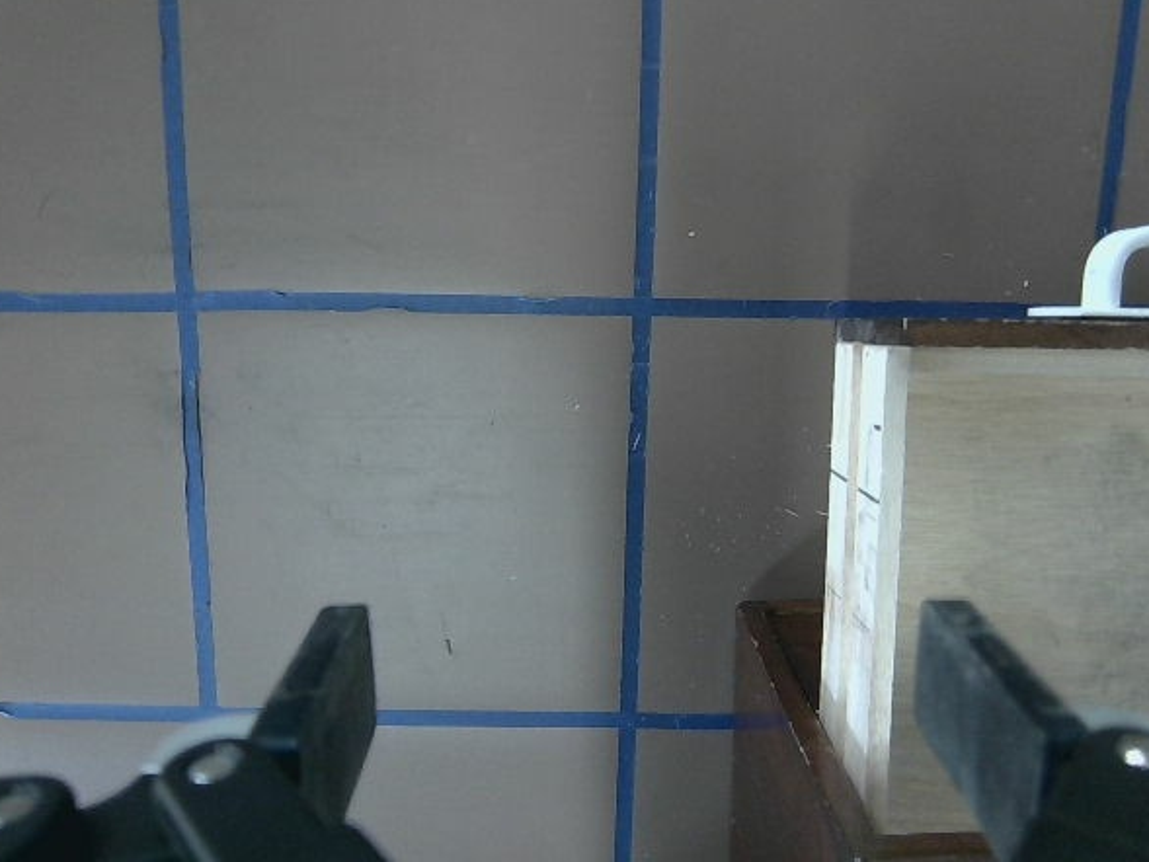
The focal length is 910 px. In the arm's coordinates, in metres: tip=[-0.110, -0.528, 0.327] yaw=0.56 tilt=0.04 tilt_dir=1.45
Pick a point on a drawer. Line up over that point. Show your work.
Drawer: pixel (1032, 572)
Where the gripper would land: (599, 356)
Offset right in the picture ≈ 0.174 m
Offset up in the picture ≈ -0.075 m
Picture right, in the arm's axes = (cos(yaw), sin(yaw)) = (cos(0.56), sin(0.56)) = (0.847, 0.531)
Picture up, in the arm's axes = (-sin(yaw), cos(yaw)) = (-0.531, 0.847)
Move = offset right * picture right + offset up * picture up = 0.174 * (0.847, 0.531) + (-0.075) * (-0.531, 0.847) = (0.187, 0.029) m
New position = tip + move = (-0.110, -0.528) + (0.187, 0.029) = (0.077, -0.499) m
Distance to move = sqrt(0.187^2 + 0.029^2) = 0.189 m
Already lined up (within 0.02 m)? 0.189 >= 0.02, so no
